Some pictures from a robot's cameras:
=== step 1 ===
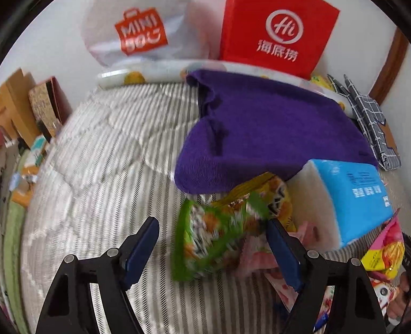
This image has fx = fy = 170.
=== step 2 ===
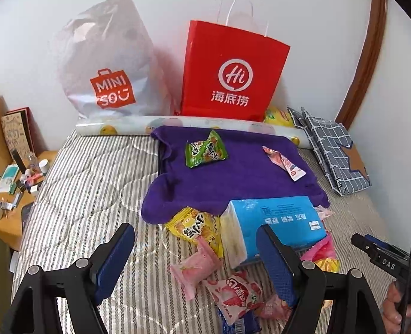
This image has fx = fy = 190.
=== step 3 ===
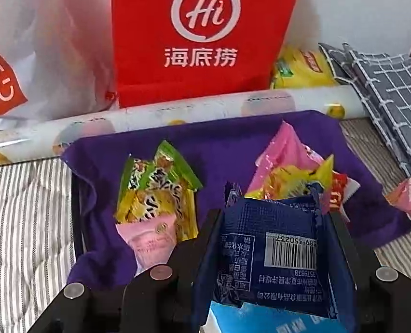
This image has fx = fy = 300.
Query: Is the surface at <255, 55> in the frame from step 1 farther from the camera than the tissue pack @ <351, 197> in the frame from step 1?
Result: yes
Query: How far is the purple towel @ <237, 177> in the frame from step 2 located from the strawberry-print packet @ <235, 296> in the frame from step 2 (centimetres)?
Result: about 22.8 cm
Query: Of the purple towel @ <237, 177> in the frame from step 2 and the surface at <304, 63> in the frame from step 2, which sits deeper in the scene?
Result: the surface at <304, 63> in the frame from step 2
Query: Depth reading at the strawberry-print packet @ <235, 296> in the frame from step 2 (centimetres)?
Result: about 17.9 cm
